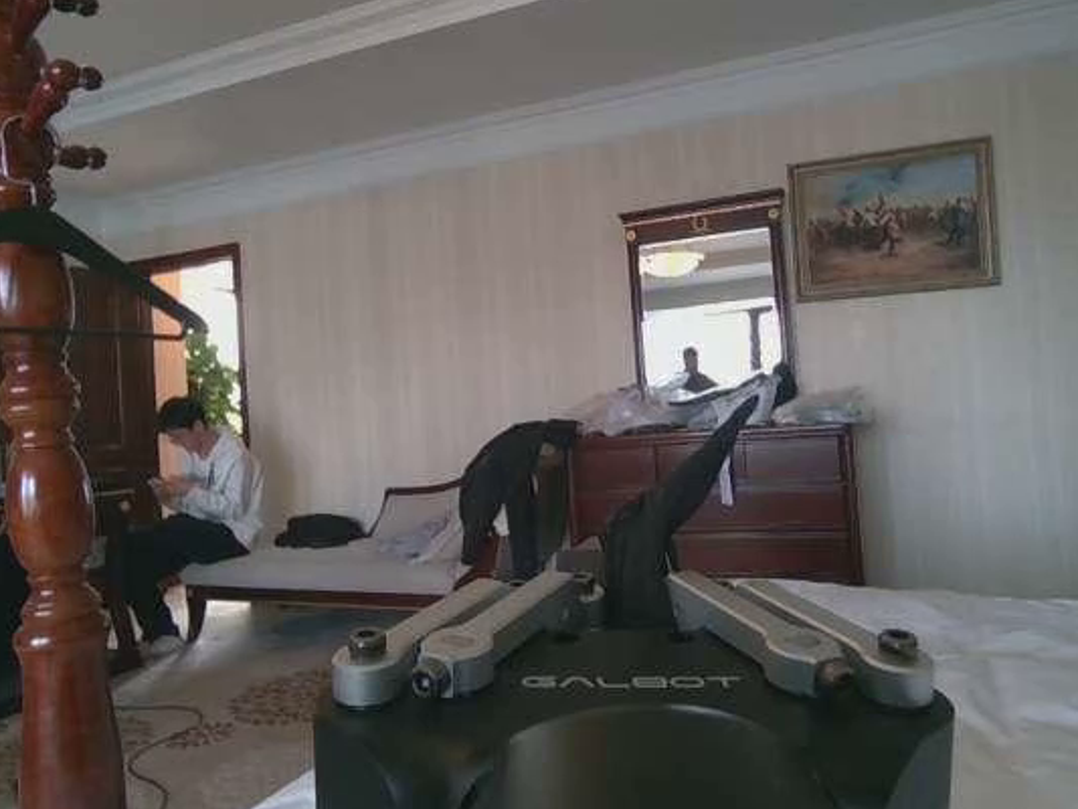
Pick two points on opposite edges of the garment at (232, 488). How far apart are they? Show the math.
Actual size ~ 31.9 cm
Edge pixels: (193, 488), (261, 488)
Size in the image = 261 - 193 = 68 px
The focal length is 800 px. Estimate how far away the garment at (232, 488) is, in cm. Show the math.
Depth = focal length * actual size / size in the image = 800 * 31.9 / 68 = 375.3 cm
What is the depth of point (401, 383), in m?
4.273
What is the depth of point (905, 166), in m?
3.364
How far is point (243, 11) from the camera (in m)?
3.073
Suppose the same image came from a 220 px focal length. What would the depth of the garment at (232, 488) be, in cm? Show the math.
Depth = focal length * actual size / size in the image = 220 * 31.9 / 68 = 103.2 cm
